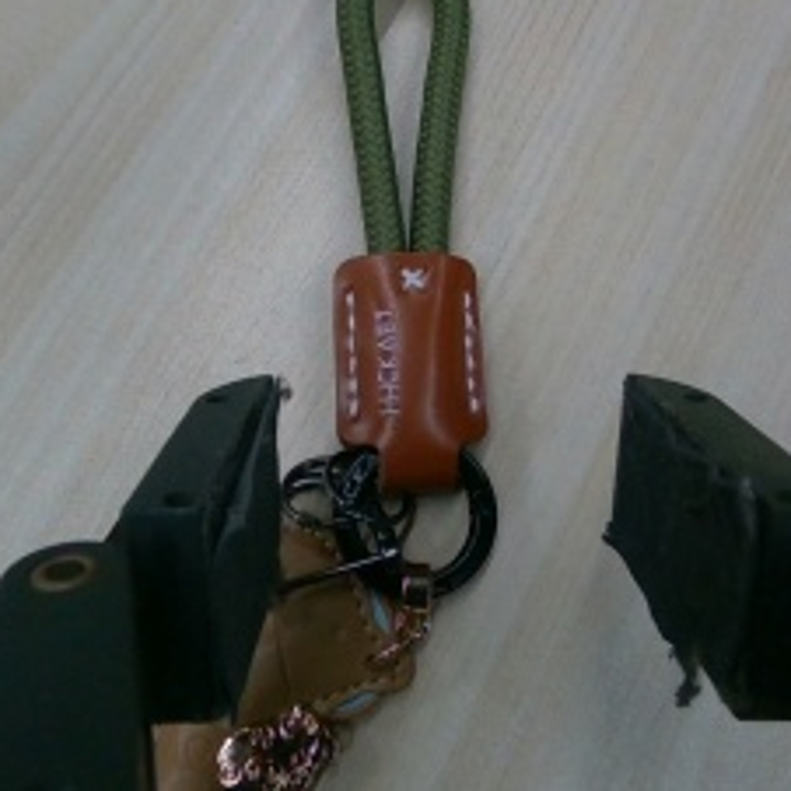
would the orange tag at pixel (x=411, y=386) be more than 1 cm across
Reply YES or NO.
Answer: YES
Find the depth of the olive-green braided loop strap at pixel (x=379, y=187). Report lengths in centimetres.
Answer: 13.0 cm
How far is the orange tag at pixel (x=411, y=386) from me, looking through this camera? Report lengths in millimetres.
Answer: 120 mm
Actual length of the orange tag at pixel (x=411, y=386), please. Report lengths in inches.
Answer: 1.5 in
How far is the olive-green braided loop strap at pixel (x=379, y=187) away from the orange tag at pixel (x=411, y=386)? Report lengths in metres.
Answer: 0.036 m
